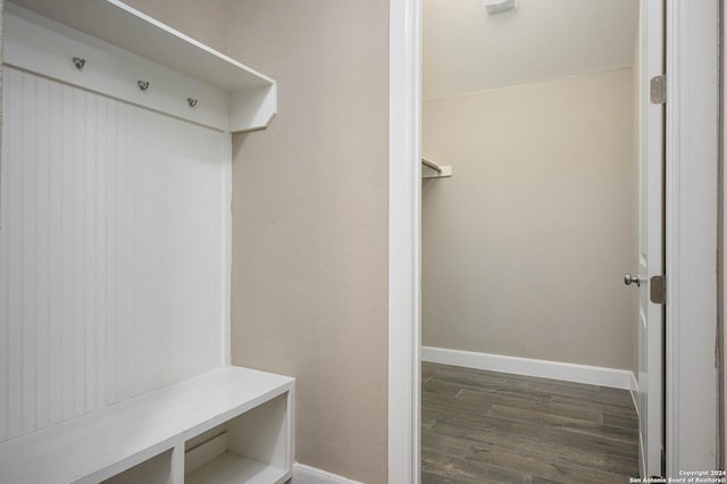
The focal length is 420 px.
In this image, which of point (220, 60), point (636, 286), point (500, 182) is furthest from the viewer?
point (500, 182)

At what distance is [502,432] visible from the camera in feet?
7.45

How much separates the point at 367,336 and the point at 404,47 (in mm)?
1057

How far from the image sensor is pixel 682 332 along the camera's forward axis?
122 centimetres

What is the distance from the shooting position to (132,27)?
1.30 metres

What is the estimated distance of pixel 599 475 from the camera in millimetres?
1854

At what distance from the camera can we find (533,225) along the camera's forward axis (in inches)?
125

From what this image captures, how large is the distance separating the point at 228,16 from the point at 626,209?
2.72m

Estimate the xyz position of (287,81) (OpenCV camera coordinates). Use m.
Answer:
(-0.31, -0.66, 1.74)

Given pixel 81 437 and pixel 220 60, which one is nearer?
pixel 81 437

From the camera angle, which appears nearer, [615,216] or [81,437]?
[81,437]

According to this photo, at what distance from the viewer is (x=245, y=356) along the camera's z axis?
1.84m

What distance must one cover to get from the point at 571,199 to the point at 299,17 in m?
2.30

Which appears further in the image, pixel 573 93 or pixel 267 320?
pixel 573 93

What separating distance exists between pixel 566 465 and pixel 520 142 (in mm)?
2205

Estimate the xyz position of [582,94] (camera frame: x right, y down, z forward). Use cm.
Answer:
(156, -105, 301)

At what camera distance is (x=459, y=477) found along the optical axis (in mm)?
1852

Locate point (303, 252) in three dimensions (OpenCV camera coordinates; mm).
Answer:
(-241, 44, 1706)

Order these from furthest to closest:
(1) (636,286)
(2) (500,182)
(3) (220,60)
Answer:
(2) (500,182) → (1) (636,286) → (3) (220,60)

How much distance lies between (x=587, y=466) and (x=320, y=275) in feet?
4.97

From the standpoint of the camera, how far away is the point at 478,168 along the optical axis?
3.37m

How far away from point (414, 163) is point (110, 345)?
1226 mm

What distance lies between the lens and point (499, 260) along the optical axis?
10.8ft
